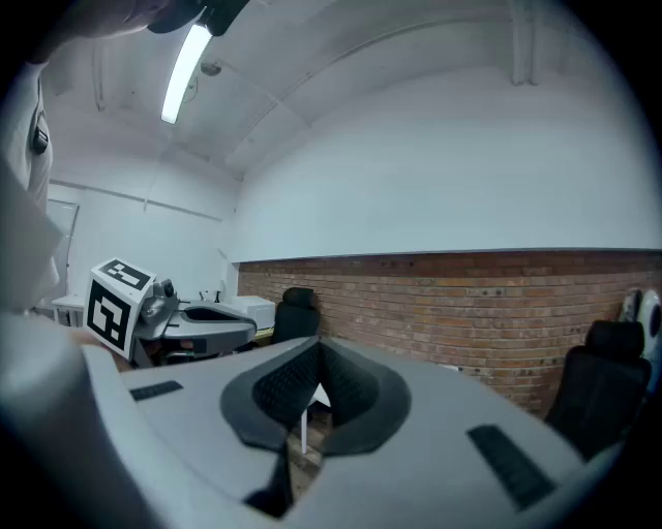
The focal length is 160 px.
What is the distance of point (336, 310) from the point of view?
122.2 centimetres

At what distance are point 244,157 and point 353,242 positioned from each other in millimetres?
2459

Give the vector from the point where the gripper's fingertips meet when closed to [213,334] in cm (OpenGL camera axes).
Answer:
(-12.0, -2.5, -3.5)

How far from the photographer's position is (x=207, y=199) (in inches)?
81.81

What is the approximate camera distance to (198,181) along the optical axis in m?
1.918

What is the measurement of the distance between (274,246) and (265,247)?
18.9 cm

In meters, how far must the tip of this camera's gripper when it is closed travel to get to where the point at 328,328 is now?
1.241

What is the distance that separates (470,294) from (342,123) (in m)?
1.739

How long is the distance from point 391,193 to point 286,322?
1323 millimetres

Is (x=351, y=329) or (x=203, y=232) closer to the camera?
(x=351, y=329)

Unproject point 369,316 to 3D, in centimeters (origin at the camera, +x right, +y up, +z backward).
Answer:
(29.2, -37.6, -105.4)

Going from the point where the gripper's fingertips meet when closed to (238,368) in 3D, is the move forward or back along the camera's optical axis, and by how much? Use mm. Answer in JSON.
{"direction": "back", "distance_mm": 43}

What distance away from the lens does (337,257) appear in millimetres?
1273

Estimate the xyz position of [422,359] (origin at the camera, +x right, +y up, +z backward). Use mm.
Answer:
(589, -599, -805)

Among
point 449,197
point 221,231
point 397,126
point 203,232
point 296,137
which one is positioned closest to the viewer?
point 449,197

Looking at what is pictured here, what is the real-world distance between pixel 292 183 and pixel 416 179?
47.47 inches

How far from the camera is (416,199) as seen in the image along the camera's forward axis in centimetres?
81.3

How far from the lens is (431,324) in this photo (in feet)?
2.657

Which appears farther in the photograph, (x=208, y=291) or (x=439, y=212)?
(x=208, y=291)

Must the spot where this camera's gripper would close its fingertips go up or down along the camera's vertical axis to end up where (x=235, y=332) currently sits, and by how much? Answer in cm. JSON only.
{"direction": "down", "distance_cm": 3.0}

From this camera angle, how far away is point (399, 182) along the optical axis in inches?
34.51

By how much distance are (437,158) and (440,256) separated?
0.611 meters

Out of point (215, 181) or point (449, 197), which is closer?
point (449, 197)

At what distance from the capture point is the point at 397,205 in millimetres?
878

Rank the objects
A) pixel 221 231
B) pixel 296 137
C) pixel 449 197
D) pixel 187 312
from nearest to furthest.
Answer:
1. pixel 187 312
2. pixel 449 197
3. pixel 296 137
4. pixel 221 231

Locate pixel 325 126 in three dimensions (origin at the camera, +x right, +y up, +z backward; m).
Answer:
(-0.033, 1.448, -1.338)

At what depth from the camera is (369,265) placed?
1.098 meters
